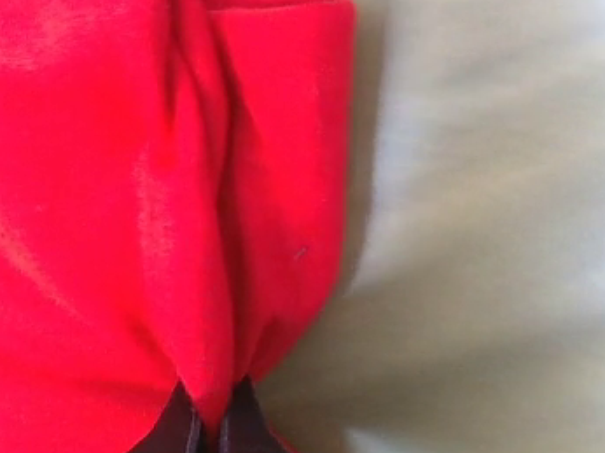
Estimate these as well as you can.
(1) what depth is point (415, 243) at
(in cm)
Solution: 13.4 centimetres.
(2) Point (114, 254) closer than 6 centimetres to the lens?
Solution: No.
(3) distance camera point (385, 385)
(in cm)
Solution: 14.2 centimetres.
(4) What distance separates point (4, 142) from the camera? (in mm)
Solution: 124 millimetres.
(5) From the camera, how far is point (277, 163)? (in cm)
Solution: 12.5 centimetres.
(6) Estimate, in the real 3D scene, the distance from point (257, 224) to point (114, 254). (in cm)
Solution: 2.8 centimetres.
